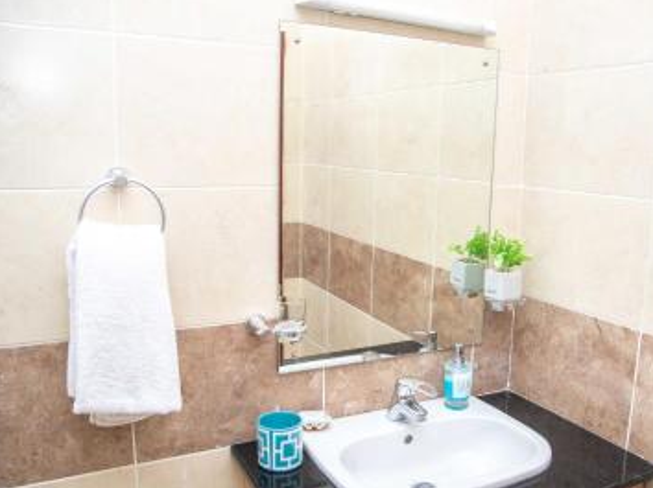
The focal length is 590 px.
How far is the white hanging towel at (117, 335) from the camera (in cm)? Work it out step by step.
Edge pixels: (111, 222), (126, 422)
True size ≈ 36.7 cm
Size in pixels = √((126 - 111)² + (422 - 222)²) = 201 px
Distance from the camera = focal length · true size / size in pixels = 590 · 36.7 / 201 = 107.7 cm
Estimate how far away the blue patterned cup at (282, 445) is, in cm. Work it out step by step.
Edge pixels: (279, 410), (279, 472)
True size ≈ 13.1 cm
Size in pixels = 472 - 410 = 62 px
Distance from the camera = focal length · true size / size in pixels = 590 · 13.1 / 62 = 124.7 cm
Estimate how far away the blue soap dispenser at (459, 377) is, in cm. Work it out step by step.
Edge pixels: (459, 343), (456, 410)
True size ≈ 17.7 cm
Size in pixels = √((459 - 456)² + (410 - 343)²) = 67 px
Distance from the camera = focal length · true size / size in pixels = 590 · 17.7 / 67 = 155.9 cm
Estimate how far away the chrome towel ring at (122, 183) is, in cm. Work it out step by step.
Edge pixels: (78, 208), (167, 216)
True size ≈ 17.2 cm
Size in pixels = √((167 - 78)² + (216 - 208)²) = 89 px
Distance from the camera = focal length · true size / size in pixels = 590 · 17.2 / 89 = 114.0 cm
